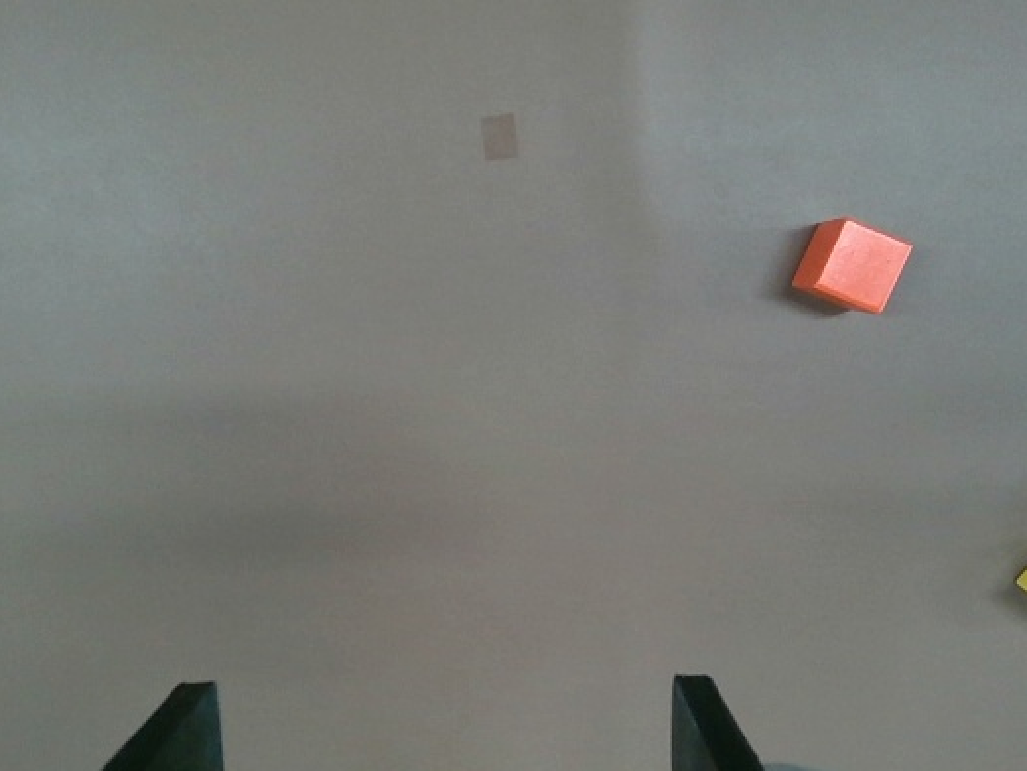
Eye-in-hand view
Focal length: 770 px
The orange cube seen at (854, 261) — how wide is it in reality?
5.9 cm
